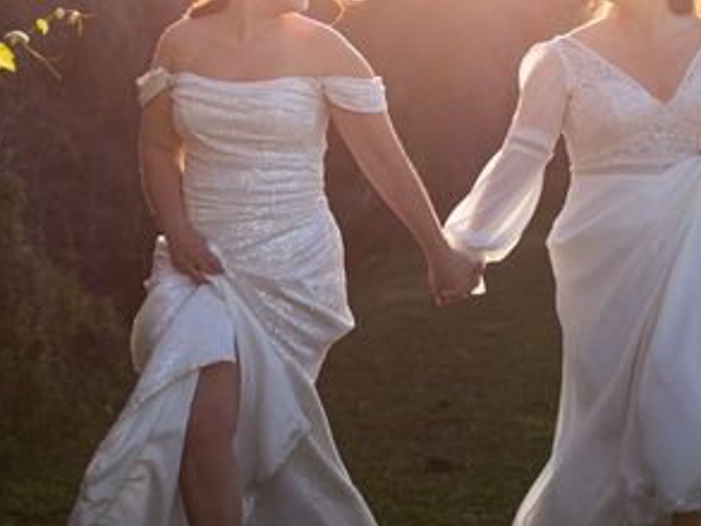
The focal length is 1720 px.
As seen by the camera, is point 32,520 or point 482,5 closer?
point 32,520

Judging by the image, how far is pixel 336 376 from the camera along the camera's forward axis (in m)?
10.4

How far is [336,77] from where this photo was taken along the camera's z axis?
5.53 metres

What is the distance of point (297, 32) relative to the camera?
5520 mm

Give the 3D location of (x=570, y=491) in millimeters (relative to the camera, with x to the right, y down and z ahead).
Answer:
(726, 752, 5782)

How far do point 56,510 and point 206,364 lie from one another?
2369 mm

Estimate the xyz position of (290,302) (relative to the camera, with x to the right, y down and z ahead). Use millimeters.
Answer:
(-190, 125, 5492)

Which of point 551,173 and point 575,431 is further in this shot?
point 551,173

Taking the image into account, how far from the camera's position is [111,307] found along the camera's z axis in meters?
9.98

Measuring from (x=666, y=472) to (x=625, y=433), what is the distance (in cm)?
27

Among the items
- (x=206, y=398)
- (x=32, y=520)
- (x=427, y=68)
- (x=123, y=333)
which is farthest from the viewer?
(x=427, y=68)

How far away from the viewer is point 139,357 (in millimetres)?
5504

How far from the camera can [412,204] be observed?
5622 millimetres

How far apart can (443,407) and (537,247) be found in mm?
5080

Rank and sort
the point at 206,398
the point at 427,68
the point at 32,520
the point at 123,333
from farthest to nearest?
1. the point at 427,68
2. the point at 123,333
3. the point at 32,520
4. the point at 206,398

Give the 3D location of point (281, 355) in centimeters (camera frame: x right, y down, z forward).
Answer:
(-22, 29, 549)

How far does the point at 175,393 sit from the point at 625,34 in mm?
1986

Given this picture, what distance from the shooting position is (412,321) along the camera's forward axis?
11725 millimetres

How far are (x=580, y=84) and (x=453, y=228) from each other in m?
0.64

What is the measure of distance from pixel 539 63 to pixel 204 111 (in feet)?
4.02

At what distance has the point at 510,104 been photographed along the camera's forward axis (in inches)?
607

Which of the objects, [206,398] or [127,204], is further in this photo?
[127,204]

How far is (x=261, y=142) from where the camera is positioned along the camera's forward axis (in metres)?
5.45
